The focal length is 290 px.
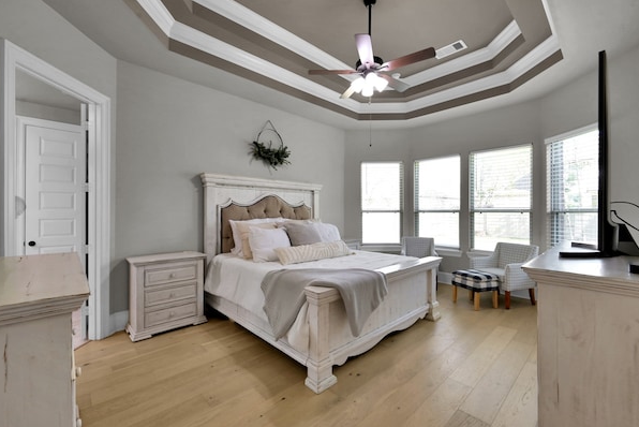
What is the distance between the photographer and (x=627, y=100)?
8.90ft

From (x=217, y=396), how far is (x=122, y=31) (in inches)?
113

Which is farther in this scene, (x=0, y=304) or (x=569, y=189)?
(x=569, y=189)

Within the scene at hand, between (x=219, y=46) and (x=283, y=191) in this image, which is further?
(x=283, y=191)

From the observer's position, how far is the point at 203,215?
133 inches

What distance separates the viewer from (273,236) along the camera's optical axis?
3098 mm

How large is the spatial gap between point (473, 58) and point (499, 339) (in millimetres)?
3165

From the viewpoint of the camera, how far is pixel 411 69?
153 inches

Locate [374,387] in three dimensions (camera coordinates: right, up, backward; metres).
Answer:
(0.37, -1.18, -2.00)

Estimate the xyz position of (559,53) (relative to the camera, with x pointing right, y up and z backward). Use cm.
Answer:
(234, 157, -291)

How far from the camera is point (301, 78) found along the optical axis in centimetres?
376

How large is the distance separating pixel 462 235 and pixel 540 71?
2414mm

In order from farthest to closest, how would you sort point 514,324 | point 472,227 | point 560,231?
point 472,227 → point 560,231 → point 514,324

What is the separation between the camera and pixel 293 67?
3527mm

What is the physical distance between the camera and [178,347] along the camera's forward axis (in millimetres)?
2541

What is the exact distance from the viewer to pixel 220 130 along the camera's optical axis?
3.55 meters

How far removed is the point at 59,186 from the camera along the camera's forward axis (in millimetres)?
3395

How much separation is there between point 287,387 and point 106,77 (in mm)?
3057

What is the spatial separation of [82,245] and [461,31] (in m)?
4.31

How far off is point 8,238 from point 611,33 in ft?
15.2

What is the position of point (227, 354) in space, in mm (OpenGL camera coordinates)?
(-768, -1175, -2431)

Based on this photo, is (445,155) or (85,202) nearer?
(85,202)

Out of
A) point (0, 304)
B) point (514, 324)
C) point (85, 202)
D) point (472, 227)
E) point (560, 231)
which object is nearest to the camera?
point (0, 304)
